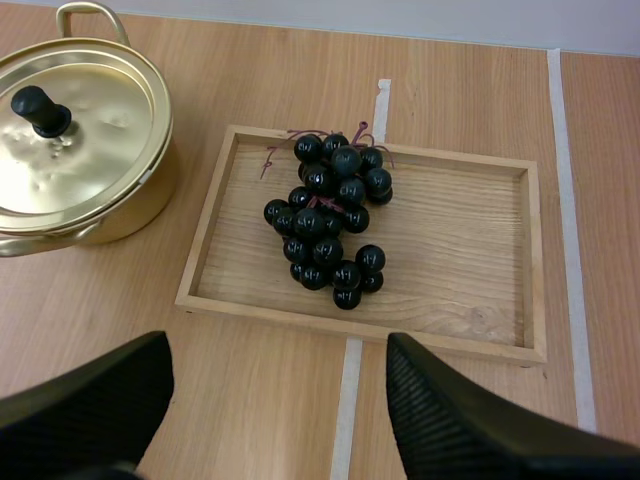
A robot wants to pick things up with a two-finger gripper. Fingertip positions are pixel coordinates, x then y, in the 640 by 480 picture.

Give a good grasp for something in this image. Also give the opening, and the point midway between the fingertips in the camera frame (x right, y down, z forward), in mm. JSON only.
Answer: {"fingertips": [[262, 238], [384, 222]], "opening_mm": 89, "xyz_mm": [1, -10, 281]}

